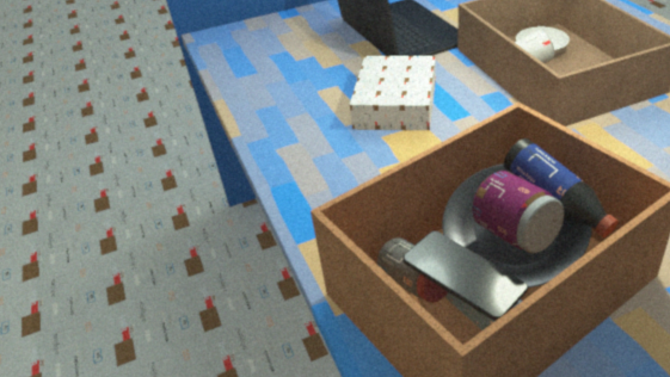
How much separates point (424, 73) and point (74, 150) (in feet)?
5.510

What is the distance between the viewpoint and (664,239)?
821 mm

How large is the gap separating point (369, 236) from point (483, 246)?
168 millimetres

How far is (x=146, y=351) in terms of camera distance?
169.8 cm

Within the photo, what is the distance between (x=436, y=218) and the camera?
0.992m

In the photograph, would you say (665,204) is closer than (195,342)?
Yes

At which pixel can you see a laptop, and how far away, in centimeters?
[375,14], 143.8 centimeters

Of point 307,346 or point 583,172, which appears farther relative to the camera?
point 307,346

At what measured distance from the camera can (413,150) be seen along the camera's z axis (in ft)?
3.916

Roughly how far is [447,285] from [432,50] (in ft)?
2.748

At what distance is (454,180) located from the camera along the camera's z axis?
0.969m

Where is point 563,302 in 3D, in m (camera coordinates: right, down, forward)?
(0.274, 0.137, 0.716)

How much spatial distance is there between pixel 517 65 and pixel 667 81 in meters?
0.320

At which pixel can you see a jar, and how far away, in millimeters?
(517, 211), 791 millimeters

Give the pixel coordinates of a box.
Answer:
[394,93]

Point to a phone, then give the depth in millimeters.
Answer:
[466, 274], 797 millimeters

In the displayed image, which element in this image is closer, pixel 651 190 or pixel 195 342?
pixel 651 190

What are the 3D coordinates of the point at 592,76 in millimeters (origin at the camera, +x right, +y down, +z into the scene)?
(500, -216, 1141)

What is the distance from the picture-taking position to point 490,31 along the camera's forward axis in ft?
4.297

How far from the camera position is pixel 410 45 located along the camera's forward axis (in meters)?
1.506

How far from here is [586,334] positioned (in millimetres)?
820
